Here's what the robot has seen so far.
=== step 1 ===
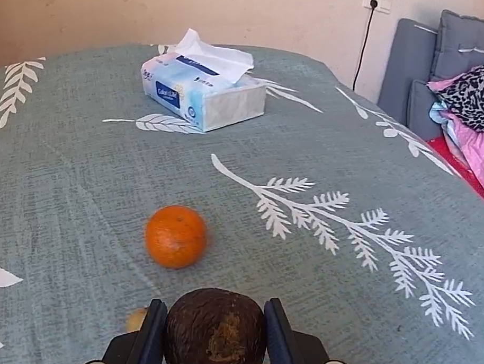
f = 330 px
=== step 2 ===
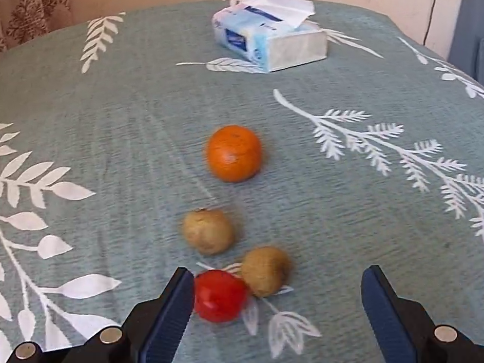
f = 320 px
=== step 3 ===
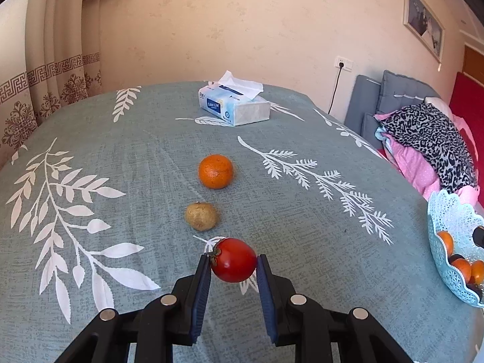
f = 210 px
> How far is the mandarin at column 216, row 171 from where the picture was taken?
Close to 217 mm.
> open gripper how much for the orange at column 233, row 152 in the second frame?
About 39 mm across.
